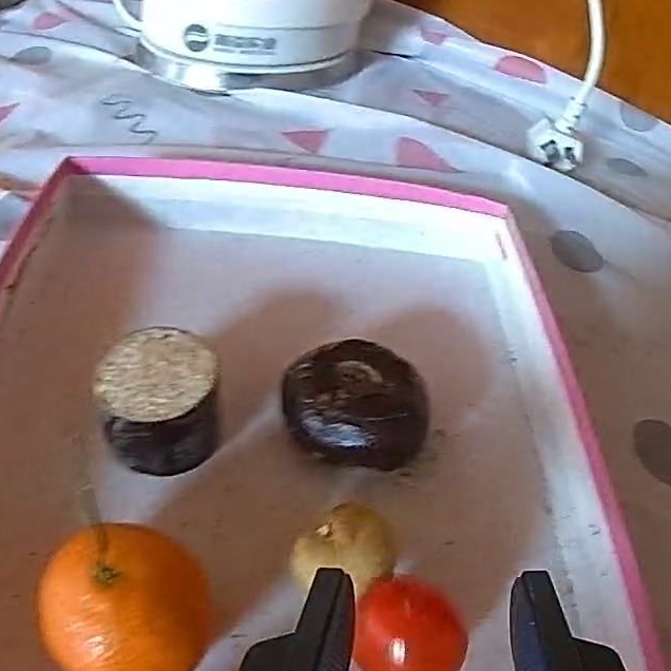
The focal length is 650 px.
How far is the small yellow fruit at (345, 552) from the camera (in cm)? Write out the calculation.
True size ≈ 2.7 cm
Opposite edges: (299, 588), (386, 521)
Size in the image = √((386 − 299)² + (588 − 521)²) = 110 px
Distance = focal length × true size ÷ size in the image = 650 × 2.7 ÷ 110 = 16.0 cm
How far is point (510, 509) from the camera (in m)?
0.200
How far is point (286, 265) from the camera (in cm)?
24.2
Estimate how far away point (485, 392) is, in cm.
22.8
